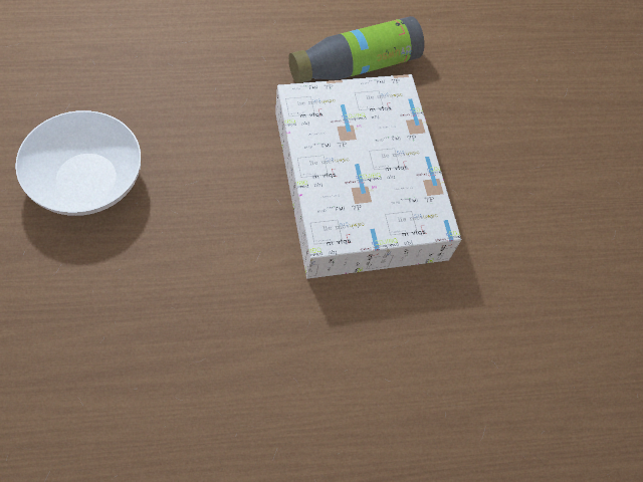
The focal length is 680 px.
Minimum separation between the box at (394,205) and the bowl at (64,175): 12.9 centimetres
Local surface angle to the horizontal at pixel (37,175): 40 deg
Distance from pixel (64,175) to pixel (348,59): 28.6 centimetres
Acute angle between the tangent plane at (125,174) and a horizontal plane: 36 deg
